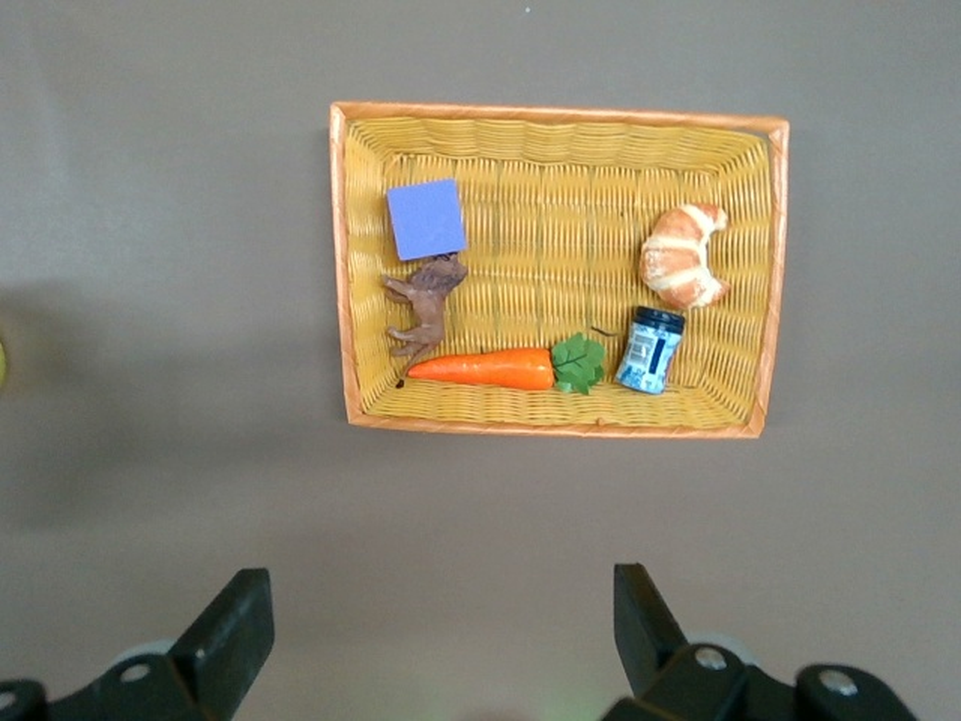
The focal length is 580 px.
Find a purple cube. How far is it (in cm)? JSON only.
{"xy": [427, 220], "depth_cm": 49.7}
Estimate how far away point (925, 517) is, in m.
0.62
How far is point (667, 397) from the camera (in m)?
0.58
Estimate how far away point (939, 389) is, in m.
0.60
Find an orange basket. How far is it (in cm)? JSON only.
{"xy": [563, 116], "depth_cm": 47.8}
